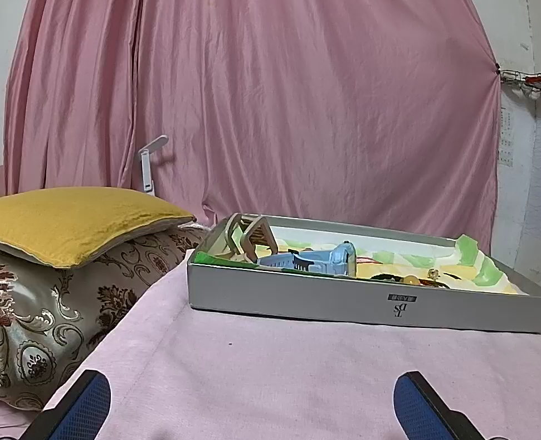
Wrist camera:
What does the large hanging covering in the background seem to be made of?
Fabric

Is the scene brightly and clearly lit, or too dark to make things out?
Clearly lit

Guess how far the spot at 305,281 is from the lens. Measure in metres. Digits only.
0.24

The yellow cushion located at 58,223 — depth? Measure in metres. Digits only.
0.48

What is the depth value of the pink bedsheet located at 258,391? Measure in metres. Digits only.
0.17

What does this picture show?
A shallow grey box holding assorted small items sits on a pink cloth-covered surface, with pillows to the left, a pink curtain behind and two gripper fingers at the bottom edge.

